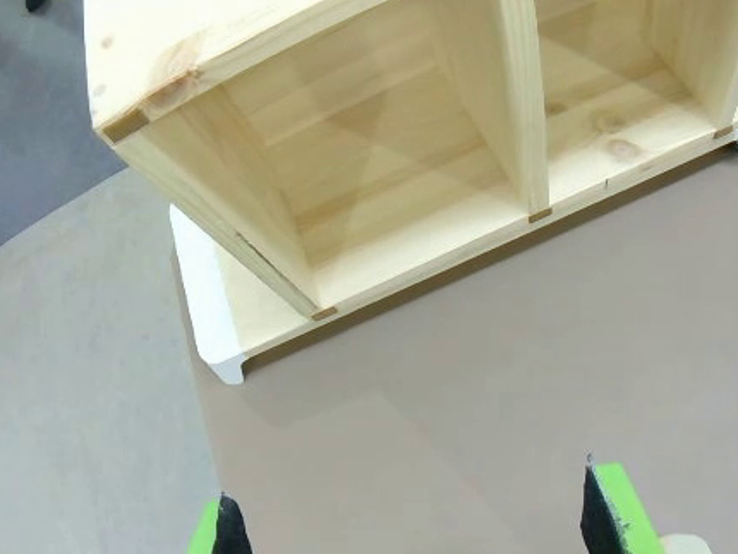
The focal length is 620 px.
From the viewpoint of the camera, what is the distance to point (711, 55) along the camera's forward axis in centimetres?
41.5

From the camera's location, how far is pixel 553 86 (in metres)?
0.513

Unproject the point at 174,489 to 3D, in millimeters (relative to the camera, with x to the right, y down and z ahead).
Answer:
(-461, 501, 1364)

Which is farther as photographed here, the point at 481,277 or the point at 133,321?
the point at 133,321

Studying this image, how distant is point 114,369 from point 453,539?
1303 millimetres

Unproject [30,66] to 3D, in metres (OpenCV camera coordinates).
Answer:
(-1.387, -0.897, 2.213)

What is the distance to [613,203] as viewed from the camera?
0.529 m

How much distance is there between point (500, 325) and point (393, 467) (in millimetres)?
149

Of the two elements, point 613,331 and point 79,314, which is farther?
point 79,314

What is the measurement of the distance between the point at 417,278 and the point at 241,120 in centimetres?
19.6

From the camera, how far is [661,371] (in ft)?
1.532

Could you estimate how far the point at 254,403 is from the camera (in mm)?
550

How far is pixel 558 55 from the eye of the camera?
524 millimetres

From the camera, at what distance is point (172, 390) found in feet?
4.803

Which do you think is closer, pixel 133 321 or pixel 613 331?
pixel 613 331

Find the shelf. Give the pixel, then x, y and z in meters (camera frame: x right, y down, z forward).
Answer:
(368,122), at (0.000, -0.140, 0.553)

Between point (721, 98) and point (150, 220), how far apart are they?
5.064 feet

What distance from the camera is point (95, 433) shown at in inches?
58.26
